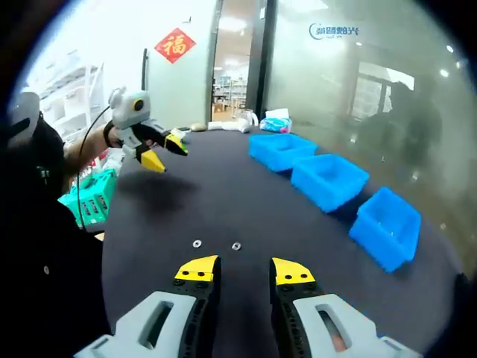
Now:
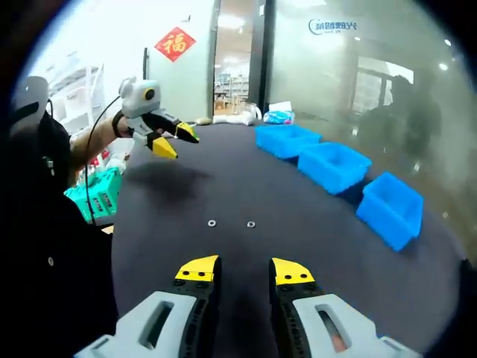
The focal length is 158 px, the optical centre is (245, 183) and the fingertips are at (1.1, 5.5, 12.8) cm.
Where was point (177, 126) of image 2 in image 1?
[166, 138]
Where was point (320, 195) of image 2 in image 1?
[312, 212]
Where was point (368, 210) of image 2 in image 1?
[362, 231]
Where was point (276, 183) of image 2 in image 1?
[266, 199]
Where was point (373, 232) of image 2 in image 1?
[366, 254]
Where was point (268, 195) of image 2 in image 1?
[257, 213]
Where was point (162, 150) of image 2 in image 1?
[150, 163]
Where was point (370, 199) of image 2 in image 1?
[363, 219]
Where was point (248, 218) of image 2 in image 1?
[236, 236]
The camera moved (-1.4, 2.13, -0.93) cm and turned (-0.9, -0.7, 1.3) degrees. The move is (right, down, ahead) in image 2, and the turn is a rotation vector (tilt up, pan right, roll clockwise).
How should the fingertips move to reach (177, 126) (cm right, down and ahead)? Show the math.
Same point in image 1: (166, 138)
Lens distortion: large, but it has little effect on this depth
Without the rotation = (166, 138) rotated by (0.9, 0.7, -1.3) degrees = (167, 137)
Shift in y = 137 - 126 = 11 px
Pixels from centre = 137 - 183 = -46 px
Depth = (focal length × move down - pixels from centre × move ahead) / shift = (158 × 2.13 - (-46) × (-0.93)) / 11 = (336.54 - 42.78) / 11 = 293.76 / 11 = 26.7 cm
Right of the camera ≈ -12.9 cm
Down from the camera ≈ -10.9 cm
Offset = (right, down, depth) - fingertips = (-12.9, -10.9, 26.7) - (1.1, 5.5, 12.8) = (-14.0, -16.4, 13.9) cm
Between the fingers? no
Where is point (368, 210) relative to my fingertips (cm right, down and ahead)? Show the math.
Same point in image 1: (362, 231)
Lens distortion: too large to triangulate
Estimated depth ≈ 18.7 cm
Right of the camera ≈ 19.0 cm
Down from the camera ≈ 4.2 cm
Offset = (right, down, depth) - fingertips = (19.0, 4.2, 18.7) - (1.1, 5.5, 12.8) = (17.9, -1.3, 5.9) cm
Between the fingers? no
